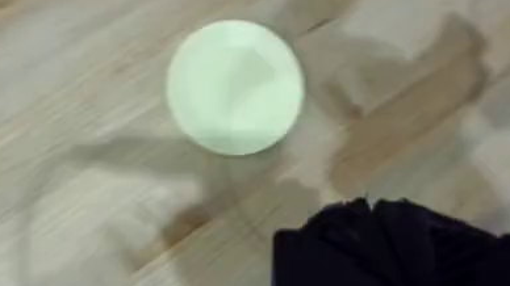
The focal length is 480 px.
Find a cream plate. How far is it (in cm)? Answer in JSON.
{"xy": [235, 87], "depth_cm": 40.8}
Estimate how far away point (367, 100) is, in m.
0.43
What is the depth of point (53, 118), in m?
0.39
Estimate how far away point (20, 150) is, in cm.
38.0
